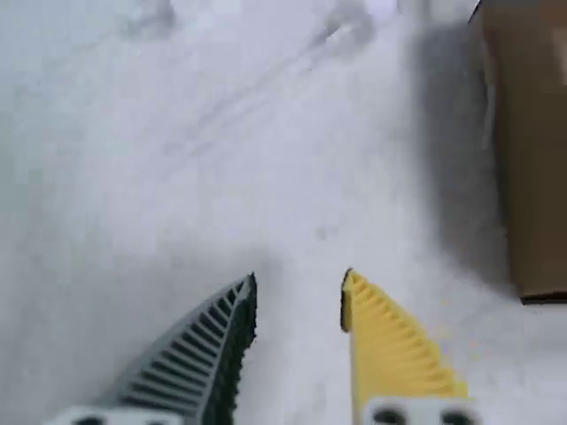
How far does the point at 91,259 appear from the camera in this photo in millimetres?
182

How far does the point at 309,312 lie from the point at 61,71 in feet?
0.603

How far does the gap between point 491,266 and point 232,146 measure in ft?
0.450

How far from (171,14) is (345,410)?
0.225m

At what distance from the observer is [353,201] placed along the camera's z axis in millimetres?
196

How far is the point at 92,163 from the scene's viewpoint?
0.199m

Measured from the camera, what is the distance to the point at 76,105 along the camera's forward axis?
210 mm

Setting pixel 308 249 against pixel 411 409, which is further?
pixel 308 249

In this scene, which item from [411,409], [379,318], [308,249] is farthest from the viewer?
[308,249]

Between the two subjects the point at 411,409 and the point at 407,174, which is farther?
the point at 407,174

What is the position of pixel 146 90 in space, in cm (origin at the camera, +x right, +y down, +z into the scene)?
(-7.4, -6.6, 21.4)

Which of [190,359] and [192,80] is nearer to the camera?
[190,359]

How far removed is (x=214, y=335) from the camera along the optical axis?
0.102 m

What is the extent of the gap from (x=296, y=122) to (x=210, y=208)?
6.3 centimetres

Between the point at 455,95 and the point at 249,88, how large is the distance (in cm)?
11.2

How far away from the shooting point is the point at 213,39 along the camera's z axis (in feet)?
0.745

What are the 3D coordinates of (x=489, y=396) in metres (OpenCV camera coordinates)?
(0.086, 0.076, 0.168)

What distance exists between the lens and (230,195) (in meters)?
0.192

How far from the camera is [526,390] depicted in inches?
6.66

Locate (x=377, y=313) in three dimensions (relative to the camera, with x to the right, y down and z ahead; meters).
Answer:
(0.026, 0.028, 0.111)

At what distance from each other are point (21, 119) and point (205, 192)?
4.14 inches

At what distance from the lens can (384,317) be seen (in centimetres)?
10.9

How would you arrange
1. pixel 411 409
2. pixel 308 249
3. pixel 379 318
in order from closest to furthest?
pixel 411 409
pixel 379 318
pixel 308 249
